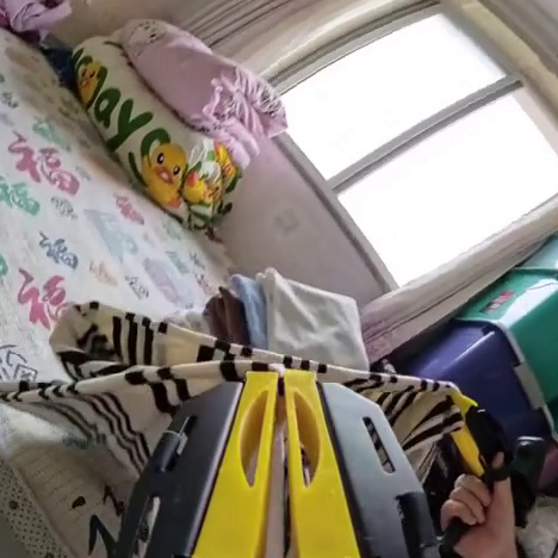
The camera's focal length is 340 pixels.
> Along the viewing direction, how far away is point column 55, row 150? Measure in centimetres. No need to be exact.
Point column 55, row 150 sits about 83 cm away.
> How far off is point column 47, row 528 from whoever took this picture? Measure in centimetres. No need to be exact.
That's 21 cm.
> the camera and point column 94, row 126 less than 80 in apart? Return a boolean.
true
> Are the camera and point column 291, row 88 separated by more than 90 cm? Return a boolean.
true
